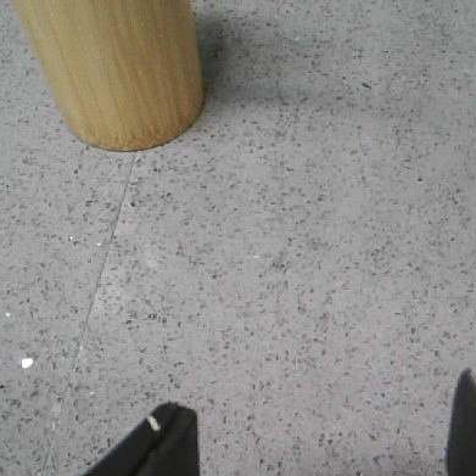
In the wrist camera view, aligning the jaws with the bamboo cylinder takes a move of 9.1cm to the left and 6.7cm up.
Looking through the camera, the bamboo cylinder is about 27.6cm away.
